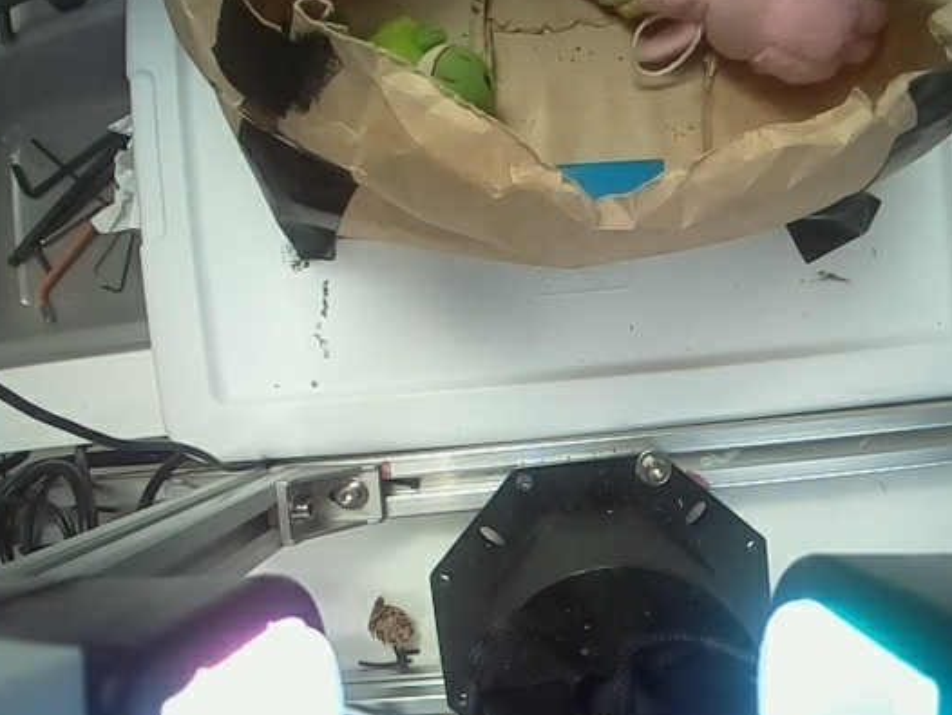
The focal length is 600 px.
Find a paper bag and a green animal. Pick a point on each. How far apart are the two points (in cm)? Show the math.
Paper bag: at (361, 149), depth ~ 17.1 cm
Green animal: at (420, 46), depth ~ 24.0 cm
Difference in the image plane ~ 7.3 cm
Depth difference = 24.0 - 17.1 = 6.9 cm
Distance = sqrt(difference in the image plane**2 + depth difference**2) = sqrt(7.3**2 + 6.9**2) = 10.0 cm
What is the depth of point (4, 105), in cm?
34.9
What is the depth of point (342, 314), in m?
0.290
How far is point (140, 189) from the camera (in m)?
0.285
